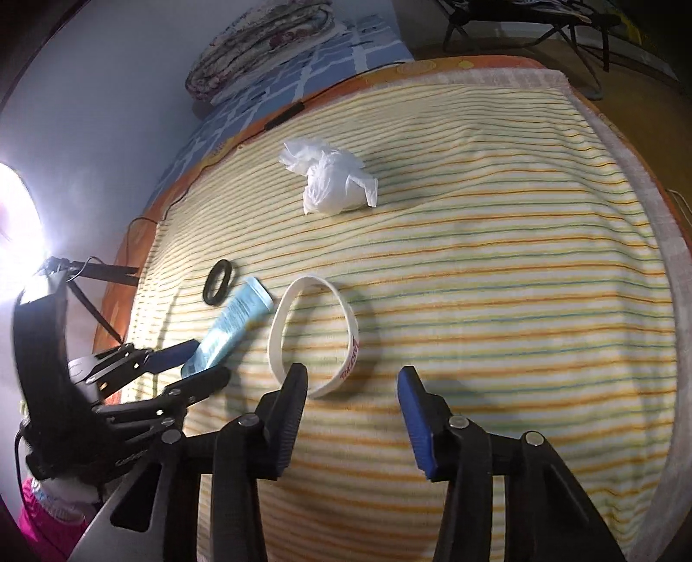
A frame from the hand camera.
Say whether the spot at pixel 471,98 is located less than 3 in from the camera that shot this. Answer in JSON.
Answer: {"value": false}
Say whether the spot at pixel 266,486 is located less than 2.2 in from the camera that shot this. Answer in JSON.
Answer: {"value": false}
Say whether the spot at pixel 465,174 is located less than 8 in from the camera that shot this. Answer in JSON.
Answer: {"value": true}
